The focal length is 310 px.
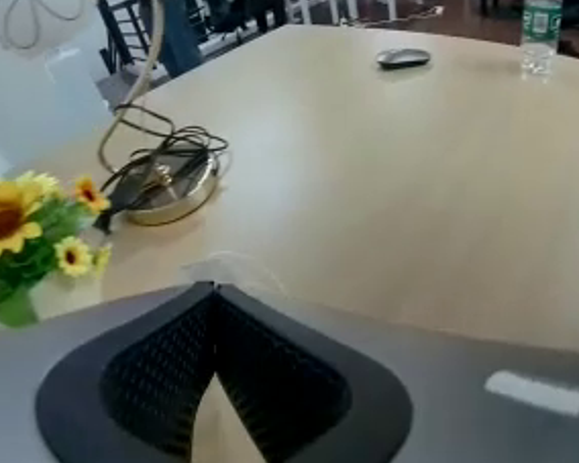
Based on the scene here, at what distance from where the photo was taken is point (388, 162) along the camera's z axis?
387 mm

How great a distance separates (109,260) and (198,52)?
1.993 meters

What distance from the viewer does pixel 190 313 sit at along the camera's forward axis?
99 millimetres

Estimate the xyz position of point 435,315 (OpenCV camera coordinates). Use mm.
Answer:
(119, 71, 260)

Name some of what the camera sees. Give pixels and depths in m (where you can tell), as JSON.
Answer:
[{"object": "upright water bottle", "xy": [541, 7]}, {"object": "computer mouse", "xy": [402, 58], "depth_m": 0.538}, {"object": "curved lamp", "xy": [37, 1], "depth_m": 0.157}, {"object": "pale wooden table", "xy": [433, 198], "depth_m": 0.338}]

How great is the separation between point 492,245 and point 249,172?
0.967 feet

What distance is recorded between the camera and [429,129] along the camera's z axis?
0.415 meters

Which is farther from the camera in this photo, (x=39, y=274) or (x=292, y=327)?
(x=39, y=274)

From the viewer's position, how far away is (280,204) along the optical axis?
369mm

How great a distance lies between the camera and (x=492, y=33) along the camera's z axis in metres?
2.312

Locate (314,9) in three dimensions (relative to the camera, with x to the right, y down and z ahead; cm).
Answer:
(47.4, -284.7, 341.3)

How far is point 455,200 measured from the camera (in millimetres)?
331

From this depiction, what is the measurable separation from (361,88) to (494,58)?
0.292 m

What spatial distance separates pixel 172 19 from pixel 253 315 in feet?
7.095

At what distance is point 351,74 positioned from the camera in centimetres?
56.5

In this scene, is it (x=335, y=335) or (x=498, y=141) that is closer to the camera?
(x=335, y=335)

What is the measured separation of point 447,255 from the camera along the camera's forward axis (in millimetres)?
292

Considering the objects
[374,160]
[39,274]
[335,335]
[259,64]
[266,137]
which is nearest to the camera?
[335,335]
